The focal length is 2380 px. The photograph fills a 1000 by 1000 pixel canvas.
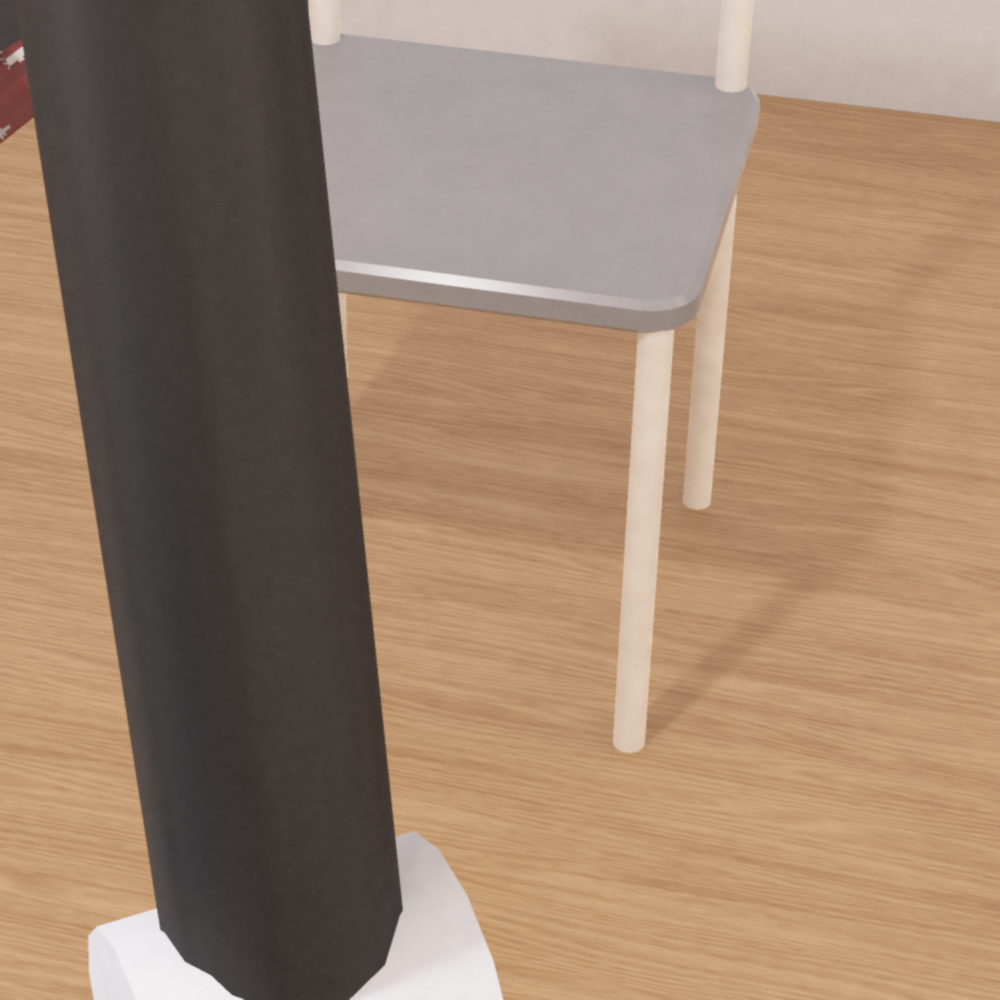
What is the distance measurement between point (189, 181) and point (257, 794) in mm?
180

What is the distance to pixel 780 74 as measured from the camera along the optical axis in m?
3.156

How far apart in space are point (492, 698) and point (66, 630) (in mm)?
408

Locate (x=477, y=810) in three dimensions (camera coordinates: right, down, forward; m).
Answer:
(-0.019, 0.265, 2.030)

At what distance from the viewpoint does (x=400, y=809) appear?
2029 millimetres

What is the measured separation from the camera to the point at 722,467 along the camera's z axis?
2458 millimetres

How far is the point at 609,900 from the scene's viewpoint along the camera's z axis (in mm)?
1945

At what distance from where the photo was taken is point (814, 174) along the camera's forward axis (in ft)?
9.821

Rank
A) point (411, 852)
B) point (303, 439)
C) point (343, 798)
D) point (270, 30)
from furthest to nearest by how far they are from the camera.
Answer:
1. point (411, 852)
2. point (343, 798)
3. point (303, 439)
4. point (270, 30)

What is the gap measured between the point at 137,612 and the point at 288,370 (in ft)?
0.277

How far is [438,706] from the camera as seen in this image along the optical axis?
7.022ft

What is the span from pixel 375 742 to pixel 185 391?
0.433ft

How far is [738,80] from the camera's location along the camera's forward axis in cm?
212.5

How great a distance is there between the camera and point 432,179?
6.509ft

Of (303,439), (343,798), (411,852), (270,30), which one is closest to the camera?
(270,30)

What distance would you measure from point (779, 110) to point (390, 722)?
1.328 metres

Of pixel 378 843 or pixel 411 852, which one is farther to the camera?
pixel 411 852

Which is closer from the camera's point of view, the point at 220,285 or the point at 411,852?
the point at 220,285

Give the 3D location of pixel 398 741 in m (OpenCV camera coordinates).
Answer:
(-0.090, 0.213, 2.100)

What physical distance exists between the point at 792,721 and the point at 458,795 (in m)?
0.316

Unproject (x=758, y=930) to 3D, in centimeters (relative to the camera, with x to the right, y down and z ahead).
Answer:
(20.9, 34.8, 192.1)

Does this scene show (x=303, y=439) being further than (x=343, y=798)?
No

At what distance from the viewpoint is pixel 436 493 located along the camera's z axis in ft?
7.910
